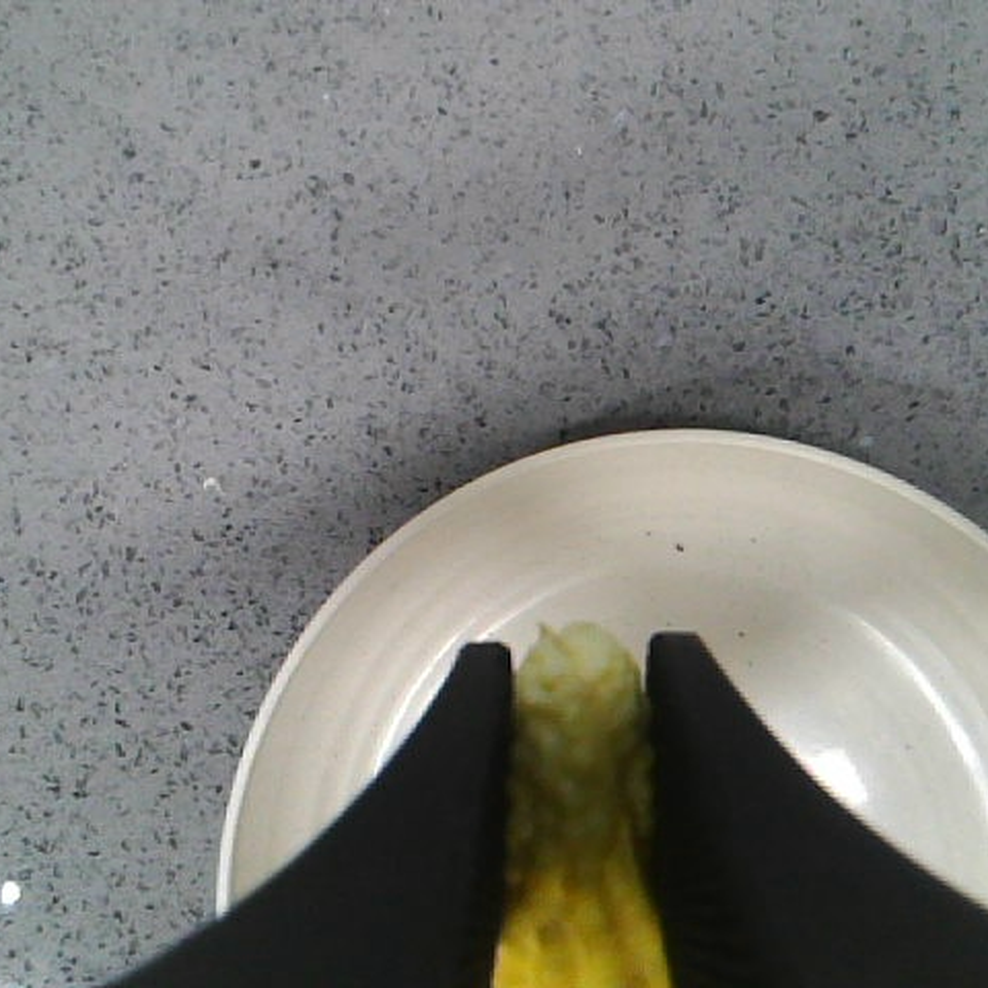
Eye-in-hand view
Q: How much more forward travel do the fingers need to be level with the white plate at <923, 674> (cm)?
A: The white plate at <923, 674>: 9 centimetres.
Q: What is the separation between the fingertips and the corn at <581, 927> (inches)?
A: 1 inch from the fingertips.
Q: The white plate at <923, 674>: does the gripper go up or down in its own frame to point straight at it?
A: Go down.
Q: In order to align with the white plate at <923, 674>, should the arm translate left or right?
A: From what I can see, right.
